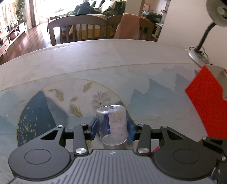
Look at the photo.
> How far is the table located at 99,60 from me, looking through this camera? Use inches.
11.5 inches
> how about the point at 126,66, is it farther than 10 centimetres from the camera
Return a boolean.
true
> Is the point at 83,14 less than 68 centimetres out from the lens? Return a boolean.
false
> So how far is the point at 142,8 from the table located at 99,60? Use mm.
1910 millimetres
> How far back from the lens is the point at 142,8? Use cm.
139.2 centimetres
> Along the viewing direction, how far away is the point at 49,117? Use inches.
6.9 inches
